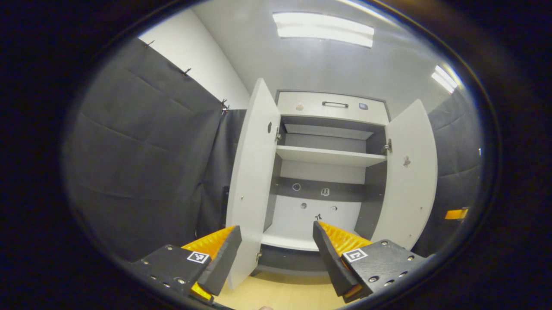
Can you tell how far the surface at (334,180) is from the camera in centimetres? 31.0
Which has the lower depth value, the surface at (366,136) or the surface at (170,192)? surface at (366,136)
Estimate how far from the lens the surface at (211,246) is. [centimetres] 8.1
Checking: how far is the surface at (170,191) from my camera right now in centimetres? 32.7
